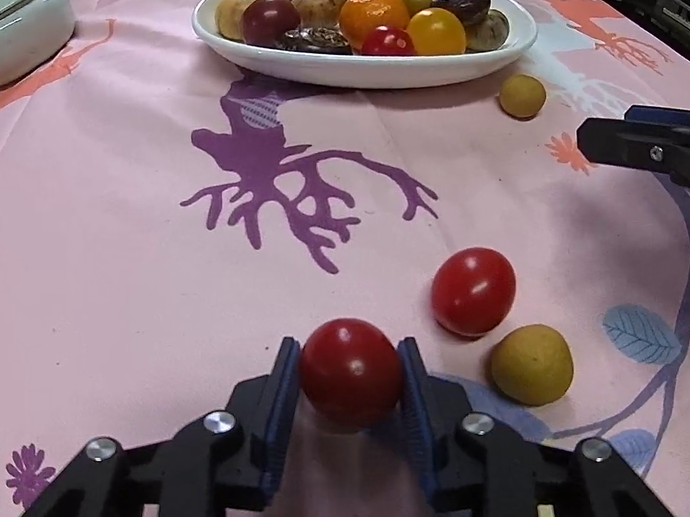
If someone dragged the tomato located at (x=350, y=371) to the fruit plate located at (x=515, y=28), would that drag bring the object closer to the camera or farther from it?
farther
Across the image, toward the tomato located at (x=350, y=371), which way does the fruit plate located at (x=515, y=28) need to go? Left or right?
left
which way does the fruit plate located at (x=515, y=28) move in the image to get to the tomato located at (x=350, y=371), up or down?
down
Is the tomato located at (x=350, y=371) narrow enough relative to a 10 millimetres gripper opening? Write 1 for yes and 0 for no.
0
